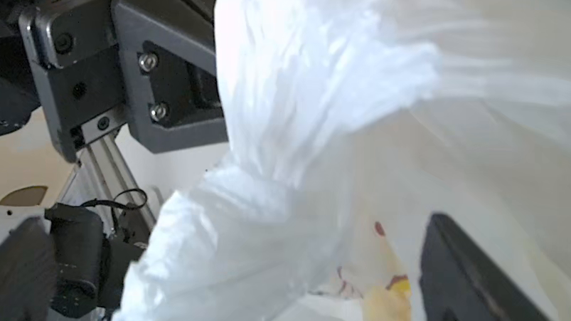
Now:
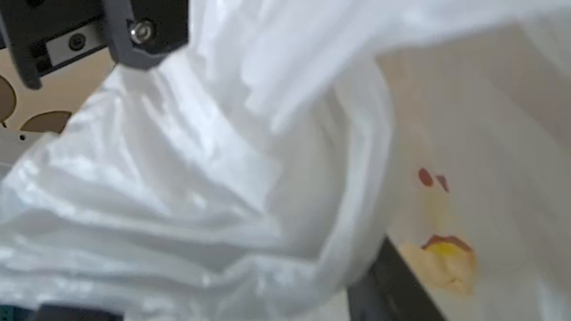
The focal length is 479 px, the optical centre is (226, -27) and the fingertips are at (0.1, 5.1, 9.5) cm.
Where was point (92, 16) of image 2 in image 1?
[116, 102]
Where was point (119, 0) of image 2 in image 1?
[143, 89]
